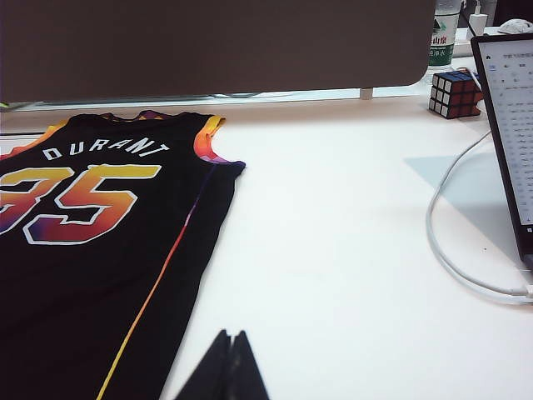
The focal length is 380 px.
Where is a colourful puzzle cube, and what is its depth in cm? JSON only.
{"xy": [455, 93], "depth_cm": 58.5}
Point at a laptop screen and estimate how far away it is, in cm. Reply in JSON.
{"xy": [512, 125], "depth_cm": 32.3}
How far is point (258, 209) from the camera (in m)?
0.413
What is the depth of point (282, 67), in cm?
68.2
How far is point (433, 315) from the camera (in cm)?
27.6
